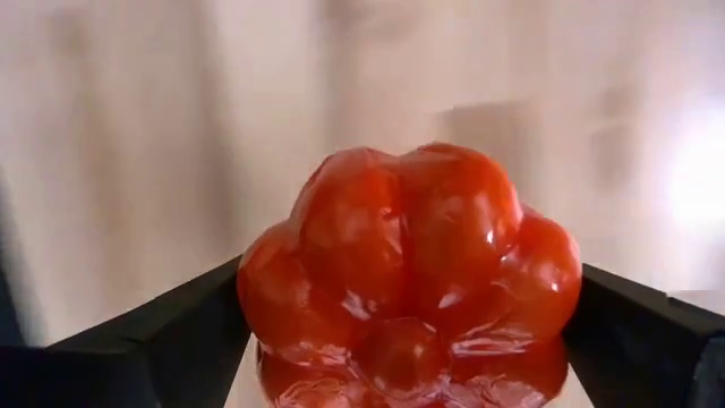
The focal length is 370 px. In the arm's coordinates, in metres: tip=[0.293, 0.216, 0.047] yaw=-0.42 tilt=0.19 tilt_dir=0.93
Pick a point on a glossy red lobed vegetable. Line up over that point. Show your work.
Glossy red lobed vegetable: at (409, 261)
Where the gripper would land: (404, 268)
Error right in the image ≈ -0.005 m
Error up in the image ≈ 0.015 m
Image right, in the arm's axes = (cos(yaw), sin(yaw)) = (cos(-0.42), sin(-0.42)) = (0.913, -0.408)
Image up, in the arm's axes = (-sin(yaw), cos(yaw)) = (0.408, 0.913)
Move = error right × image right + error up × image up = -0.005 × (0.913, -0.408) + 0.015 × (0.408, 0.913) = (0.002, 0.016) m
New position = tip + move = (0.293, 0.216) + (0.002, 0.016) = (0.295, 0.232) m
Distance to move = √(0.002² + 0.016²) = 0.016 m
Lined up before moving (within 0.02 m)? 0.016 < 0.02, so yes
